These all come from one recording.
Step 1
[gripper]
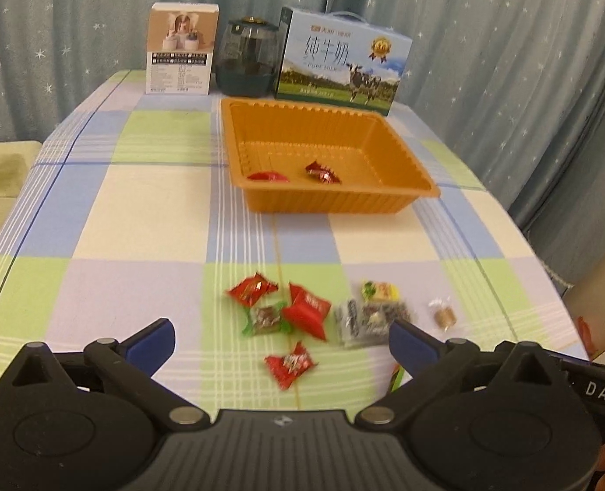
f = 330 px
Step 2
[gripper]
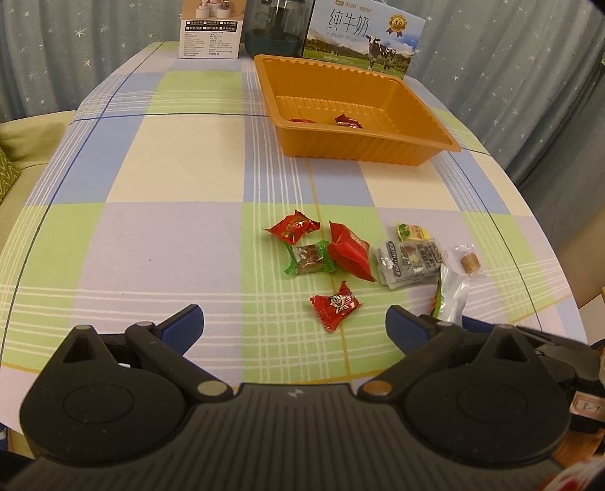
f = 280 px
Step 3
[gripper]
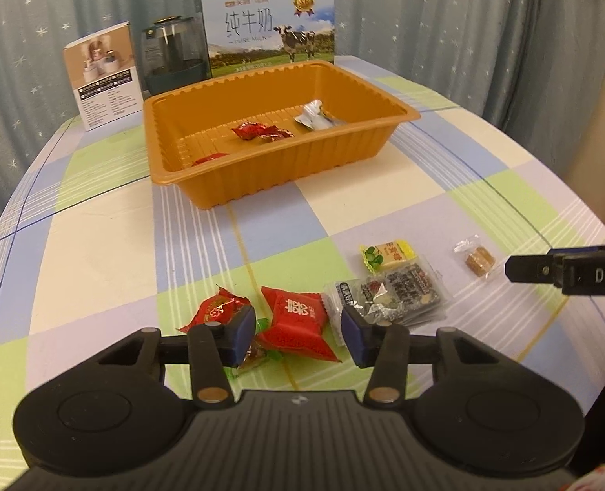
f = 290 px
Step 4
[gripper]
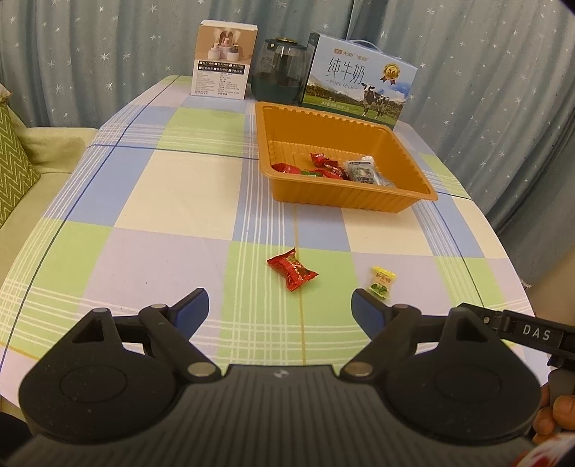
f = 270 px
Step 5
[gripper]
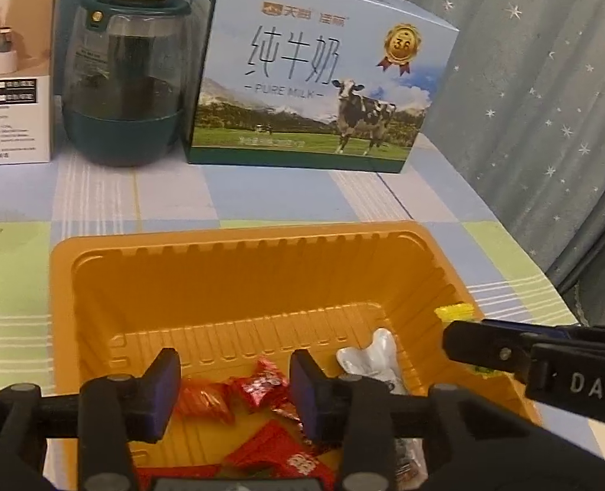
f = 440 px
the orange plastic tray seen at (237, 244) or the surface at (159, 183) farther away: The surface at (159, 183).
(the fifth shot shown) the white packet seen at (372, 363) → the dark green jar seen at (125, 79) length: 11.8 inches.
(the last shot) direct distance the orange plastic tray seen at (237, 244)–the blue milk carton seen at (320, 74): 9.3 inches.
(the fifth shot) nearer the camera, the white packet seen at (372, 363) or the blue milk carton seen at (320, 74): The white packet.
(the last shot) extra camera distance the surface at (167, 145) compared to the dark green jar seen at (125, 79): 3.1 inches.
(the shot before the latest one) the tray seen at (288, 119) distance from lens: 17.6 inches.
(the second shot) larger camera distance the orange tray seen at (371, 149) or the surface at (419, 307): The orange tray seen at (371, 149).
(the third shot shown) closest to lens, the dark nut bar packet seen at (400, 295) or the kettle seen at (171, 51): The dark nut bar packet.
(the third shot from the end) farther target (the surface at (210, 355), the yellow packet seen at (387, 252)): The yellow packet seen at (387, 252).
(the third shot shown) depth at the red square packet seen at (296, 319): 6.3 inches.
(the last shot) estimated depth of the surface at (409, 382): 12.4 inches.
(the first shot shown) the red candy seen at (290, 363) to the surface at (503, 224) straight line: 19.1 inches.
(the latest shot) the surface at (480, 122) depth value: 31.6 inches.
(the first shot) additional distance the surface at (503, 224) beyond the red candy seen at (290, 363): 10.6 inches.
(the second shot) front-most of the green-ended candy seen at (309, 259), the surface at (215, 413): The surface at (215, 413).
